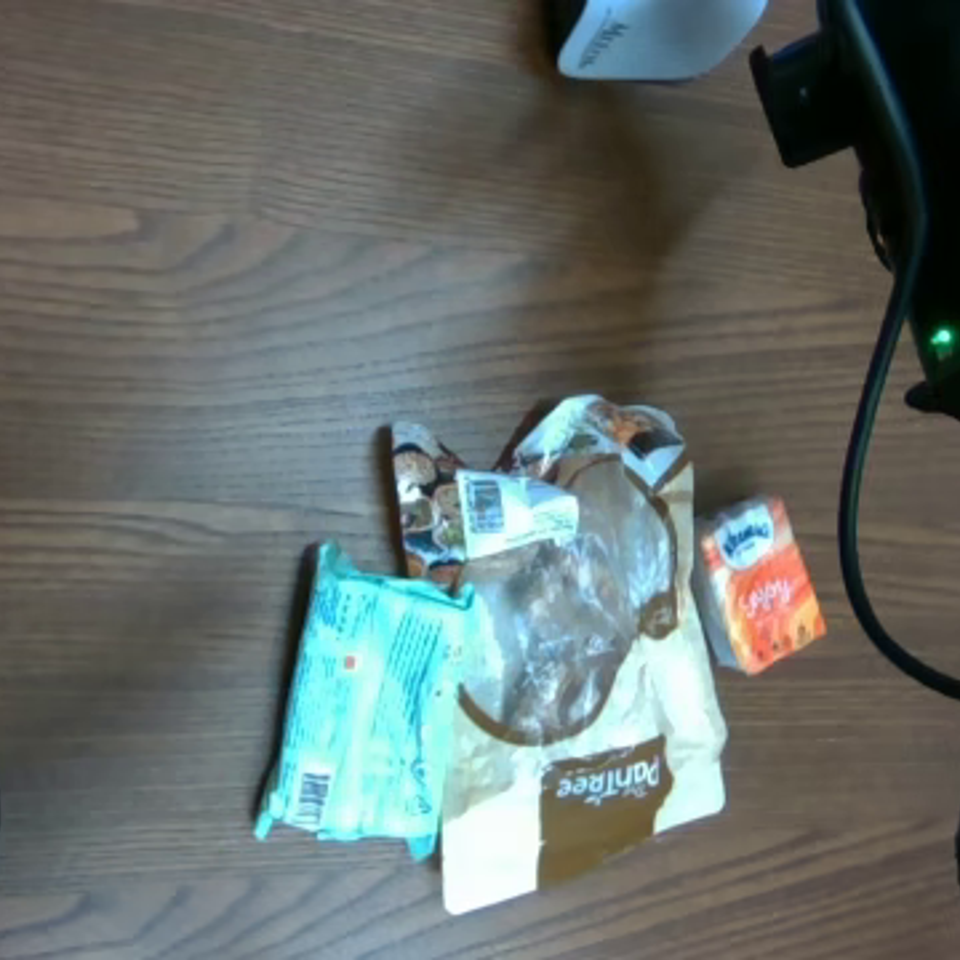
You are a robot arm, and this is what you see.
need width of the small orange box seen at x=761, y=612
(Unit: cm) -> 5.6 cm
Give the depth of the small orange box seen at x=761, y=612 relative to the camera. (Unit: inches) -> 16.3 in
